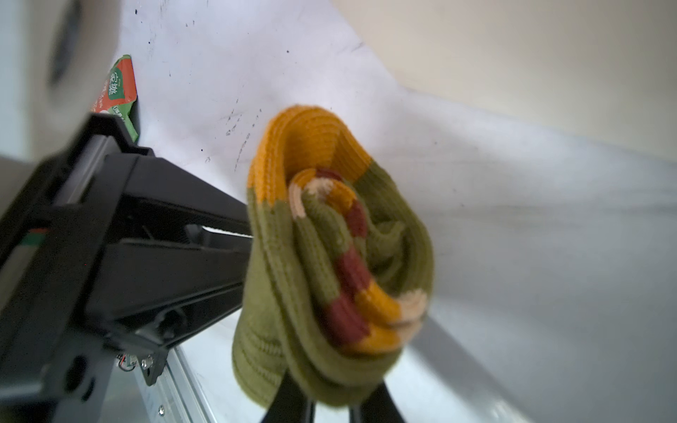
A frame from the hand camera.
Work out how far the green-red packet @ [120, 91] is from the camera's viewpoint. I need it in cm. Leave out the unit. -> 30.3
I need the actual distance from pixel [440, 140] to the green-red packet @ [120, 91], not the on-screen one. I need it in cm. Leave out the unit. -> 39.1
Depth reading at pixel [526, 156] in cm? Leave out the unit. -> 8.1
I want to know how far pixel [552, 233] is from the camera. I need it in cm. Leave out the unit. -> 7.8
